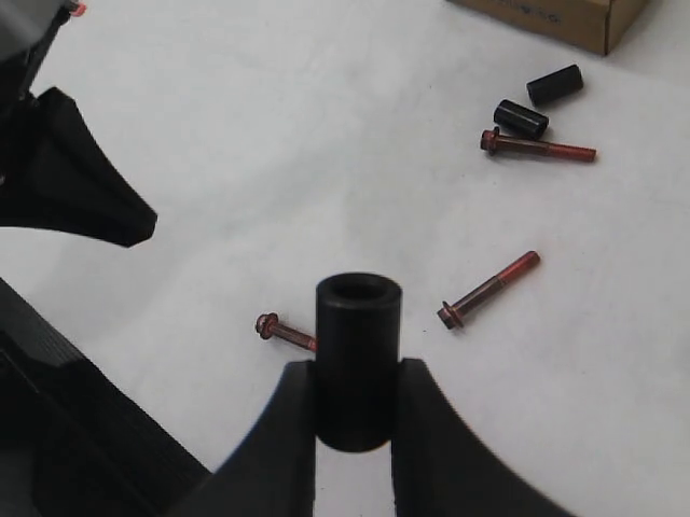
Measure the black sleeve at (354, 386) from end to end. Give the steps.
Physical size: about 3.7 cm
Edges: (352, 451), (360, 273)
Size in the image = sqrt((360 - 352)^2 + (451 - 273)^2) = 178 px
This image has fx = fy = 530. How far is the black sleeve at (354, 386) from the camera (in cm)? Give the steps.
Depth = focal length * physical size / size in the image = 530 * 3.7 / 178 = 11.0 cm
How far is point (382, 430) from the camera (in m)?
0.109
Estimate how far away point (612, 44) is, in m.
0.376
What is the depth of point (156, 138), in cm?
53.3
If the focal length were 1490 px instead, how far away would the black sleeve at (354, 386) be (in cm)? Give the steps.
Depth = focal length * physical size / size in the image = 1490 * 3.7 / 178 = 31.0 cm
